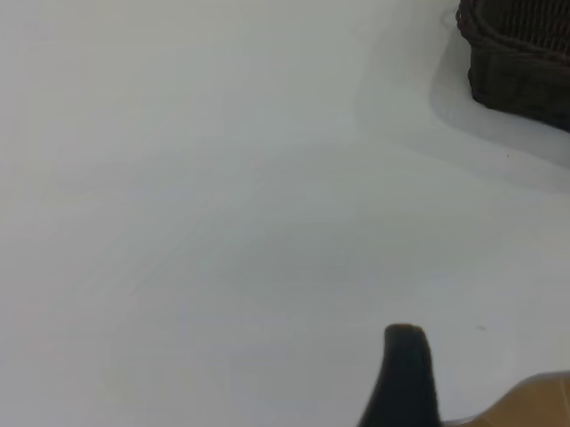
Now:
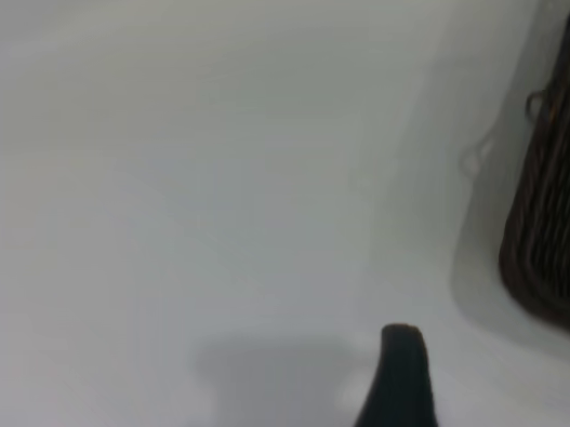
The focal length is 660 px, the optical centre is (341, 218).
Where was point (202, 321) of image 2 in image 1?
[231, 118]
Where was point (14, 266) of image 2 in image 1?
[88, 74]
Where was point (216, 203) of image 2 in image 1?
[250, 40]
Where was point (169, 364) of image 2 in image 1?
[202, 146]
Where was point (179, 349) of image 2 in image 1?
[211, 136]
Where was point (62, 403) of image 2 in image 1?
[113, 167]
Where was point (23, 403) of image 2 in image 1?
[82, 166]
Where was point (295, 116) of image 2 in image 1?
out of view
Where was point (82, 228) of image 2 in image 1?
[144, 52]
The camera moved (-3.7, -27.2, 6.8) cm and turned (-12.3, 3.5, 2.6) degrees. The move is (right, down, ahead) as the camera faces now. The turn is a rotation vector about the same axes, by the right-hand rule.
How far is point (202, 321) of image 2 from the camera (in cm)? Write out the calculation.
Match in image 1: (231, 118)
Lens distortion: small
Without the rotation = (231, 118) rotated by (12.3, -3.5, -2.6) degrees = (173, -30)
Shift in y = -30 − 321 = -351 px
Pixels from centre = -30 − 218 = -248 px
Depth = (focal length × move down − pixels from centre × move ahead) / shift = (660 × (-27.2) − (-248) × 6.8) / (-351) = (-17952 − (-1686.4)) / (-351) = -16265.6 / (-351) = 46.3 cm
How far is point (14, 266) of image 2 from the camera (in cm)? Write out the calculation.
Match in image 1: (88, 74)
Lens distortion: small
Without the rotation = (88, 74) rotated by (12.3, -3.5, -2.6) degrees = (9, -76)
Shift in y = -76 − 266 = -342 px
Pixels from centre = -76 − 218 = -294 px
Depth = (focal length × move down − pixels from centre × move ahead) / shift = (660 × (-27.2) − (-294) × 6.8) / (-342) = (-17952 − (-1999.2)) / (-342) = -15952.8 / (-342) = 46.6 cm
